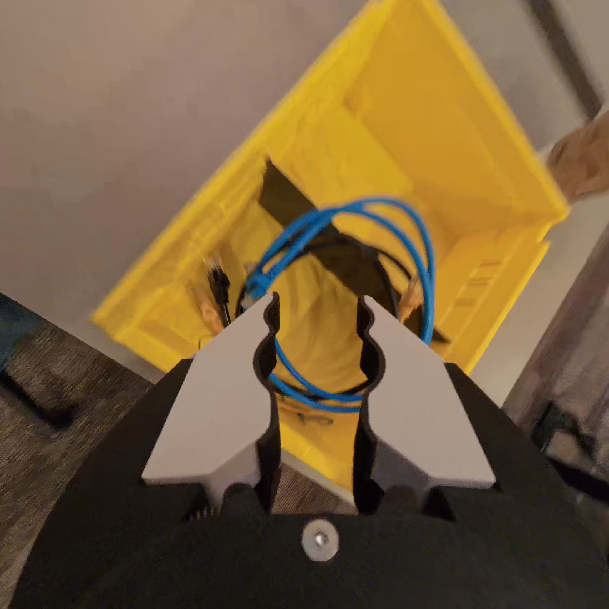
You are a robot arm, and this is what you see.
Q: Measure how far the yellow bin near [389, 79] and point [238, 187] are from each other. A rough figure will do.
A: 164 mm
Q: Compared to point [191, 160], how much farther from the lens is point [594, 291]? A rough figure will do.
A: 1212 mm
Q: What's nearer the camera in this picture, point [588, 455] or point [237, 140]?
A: point [237, 140]
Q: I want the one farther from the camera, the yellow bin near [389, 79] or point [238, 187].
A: the yellow bin near [389, 79]
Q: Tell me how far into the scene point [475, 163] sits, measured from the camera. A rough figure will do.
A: 270 mm
